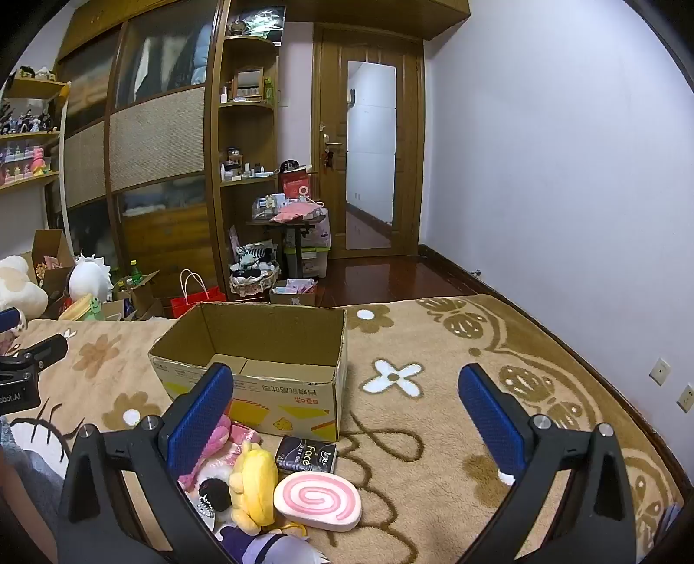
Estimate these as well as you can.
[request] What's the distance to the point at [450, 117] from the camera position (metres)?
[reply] 1.58 m
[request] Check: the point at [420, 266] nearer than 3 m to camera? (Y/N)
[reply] Y
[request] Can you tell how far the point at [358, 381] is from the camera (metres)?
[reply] 0.38 m
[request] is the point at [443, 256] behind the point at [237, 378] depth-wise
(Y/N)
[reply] Y
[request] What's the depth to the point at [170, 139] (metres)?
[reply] 1.02 m
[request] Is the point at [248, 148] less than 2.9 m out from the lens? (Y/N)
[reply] Y
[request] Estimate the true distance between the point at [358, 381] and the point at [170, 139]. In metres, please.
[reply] 1.46 m
